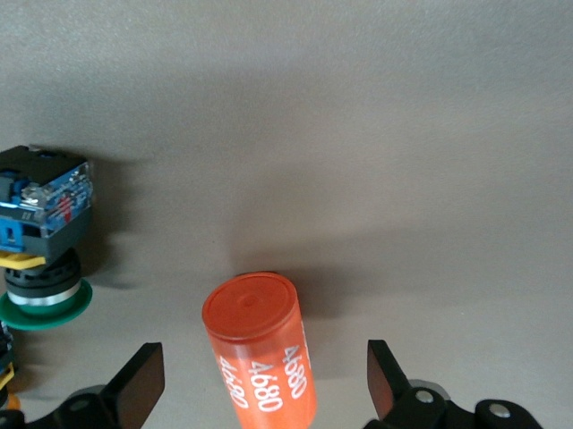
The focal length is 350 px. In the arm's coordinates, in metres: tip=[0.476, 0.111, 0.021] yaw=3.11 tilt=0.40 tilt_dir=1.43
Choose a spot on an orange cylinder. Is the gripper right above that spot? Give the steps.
Orange cylinder: at (260, 353)
Going straight down, the gripper lands at: (267, 349)
Offset right in the picture: about -0.002 m
Offset up in the picture: about 0.007 m
Picture right, in the arm's axes = (cos(yaw), sin(yaw)) = (cos(3.11), sin(3.11)) = (-1.000, 0.032)
Picture up, in the arm's axes = (-sin(yaw), cos(yaw)) = (-0.032, -1.000)
Move = offset right * picture right + offset up * picture up = -0.002 * (-1.000, 0.032) + 0.007 * (-0.032, -1.000) = (0.002, -0.007) m
Goal = tip + move = (0.476, 0.111) + (0.002, -0.007) = (0.478, 0.104) m
Length of the move = sqrt(0.002^2 + (-0.007)^2) = 0.007 m
Lined up (within 0.02 m)? 0.007 < 0.02, so yes
